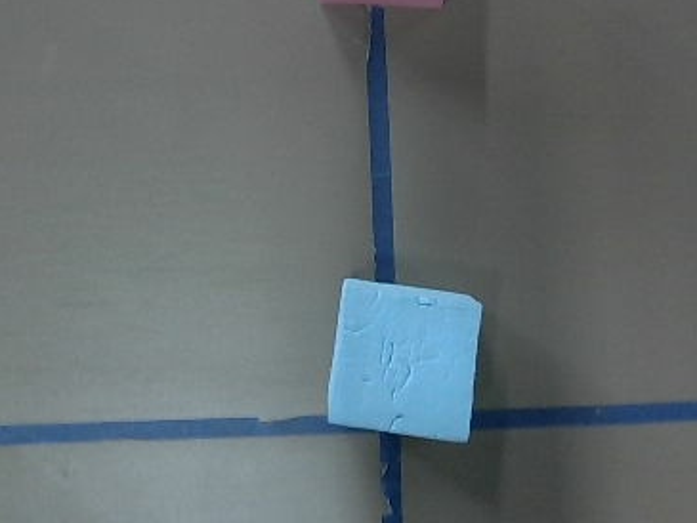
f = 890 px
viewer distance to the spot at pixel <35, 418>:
435 millimetres
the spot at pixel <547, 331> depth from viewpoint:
431 millimetres
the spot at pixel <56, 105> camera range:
427 millimetres
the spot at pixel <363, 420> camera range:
374 millimetres
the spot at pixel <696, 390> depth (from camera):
432 millimetres
